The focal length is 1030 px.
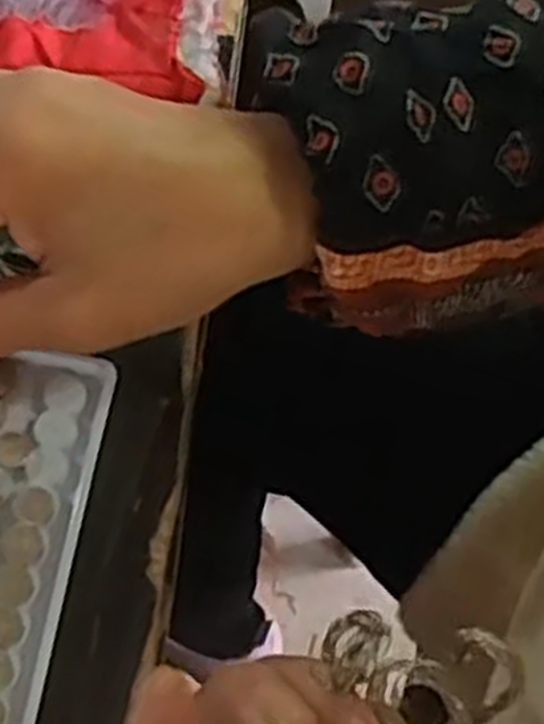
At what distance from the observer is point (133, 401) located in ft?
1.068

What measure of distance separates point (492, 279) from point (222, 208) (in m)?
0.090

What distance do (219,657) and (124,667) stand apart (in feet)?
1.588

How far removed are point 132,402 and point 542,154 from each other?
144 millimetres

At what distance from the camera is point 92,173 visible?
260 millimetres

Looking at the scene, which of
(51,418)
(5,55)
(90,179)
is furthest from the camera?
(5,55)

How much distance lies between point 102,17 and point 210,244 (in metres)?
0.143

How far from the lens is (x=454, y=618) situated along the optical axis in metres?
0.471

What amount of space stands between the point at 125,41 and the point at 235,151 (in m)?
0.114

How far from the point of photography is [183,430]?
331 millimetres

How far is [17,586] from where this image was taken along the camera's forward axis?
29.6 cm

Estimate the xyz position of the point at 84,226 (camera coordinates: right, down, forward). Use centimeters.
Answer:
(-4.9, -3.5, 26.3)

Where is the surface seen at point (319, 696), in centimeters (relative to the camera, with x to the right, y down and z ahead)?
(1.1, 8.1, 25.6)

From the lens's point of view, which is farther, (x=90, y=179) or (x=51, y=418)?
(x=51, y=418)

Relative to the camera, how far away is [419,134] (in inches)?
10.68

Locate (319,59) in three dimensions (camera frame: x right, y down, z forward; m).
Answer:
(0.013, -0.083, 0.277)

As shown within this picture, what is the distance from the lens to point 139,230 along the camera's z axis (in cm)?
26.5

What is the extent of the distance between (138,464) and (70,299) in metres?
0.071

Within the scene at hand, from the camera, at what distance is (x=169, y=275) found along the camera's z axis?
27.0 cm

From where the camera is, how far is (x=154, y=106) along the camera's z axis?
0.927 feet

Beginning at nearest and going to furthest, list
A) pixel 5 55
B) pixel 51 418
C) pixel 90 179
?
pixel 90 179, pixel 51 418, pixel 5 55
